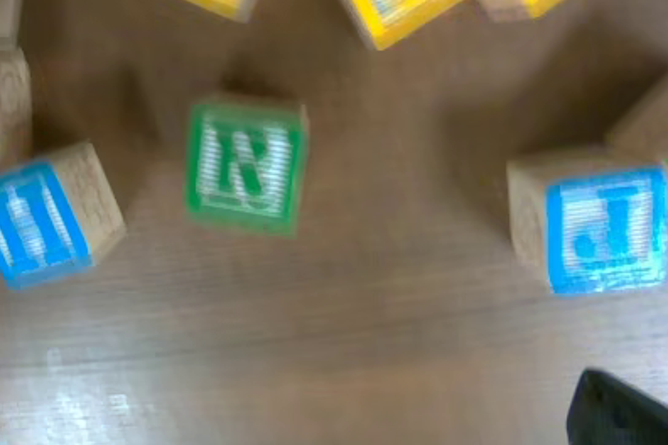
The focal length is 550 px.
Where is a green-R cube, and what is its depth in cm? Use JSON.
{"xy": [250, 132], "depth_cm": 14.5}
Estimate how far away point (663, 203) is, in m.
0.140
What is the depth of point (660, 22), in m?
0.154
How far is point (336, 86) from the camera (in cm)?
16.9
